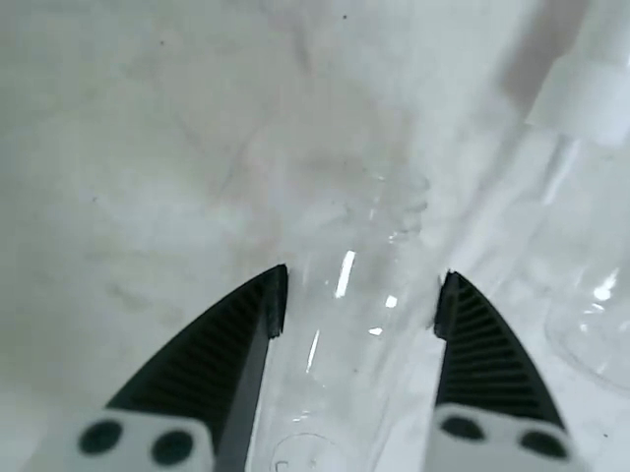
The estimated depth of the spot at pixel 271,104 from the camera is 126 millimetres.
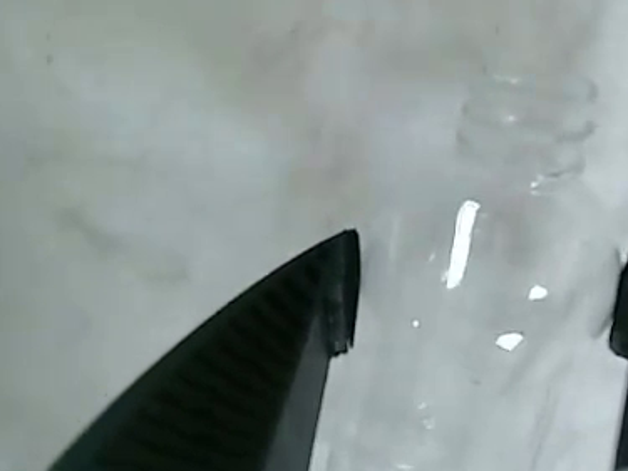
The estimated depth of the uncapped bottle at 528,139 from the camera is 134 millimetres.
